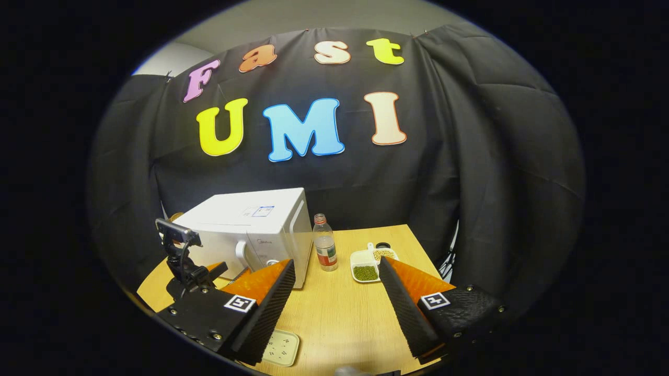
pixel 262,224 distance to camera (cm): 33.2
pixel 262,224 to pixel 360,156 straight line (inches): 21.1
